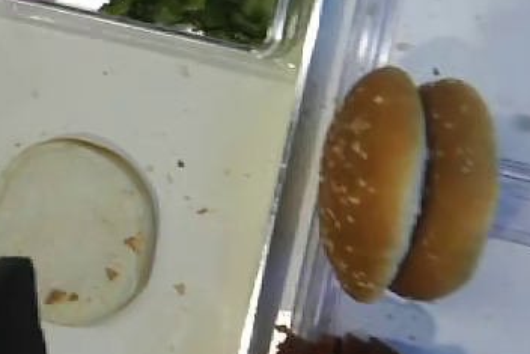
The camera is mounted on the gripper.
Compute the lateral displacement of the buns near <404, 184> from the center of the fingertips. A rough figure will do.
right: 4 cm
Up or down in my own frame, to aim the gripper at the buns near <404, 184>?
down
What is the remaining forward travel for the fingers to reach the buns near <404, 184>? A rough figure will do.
13 cm
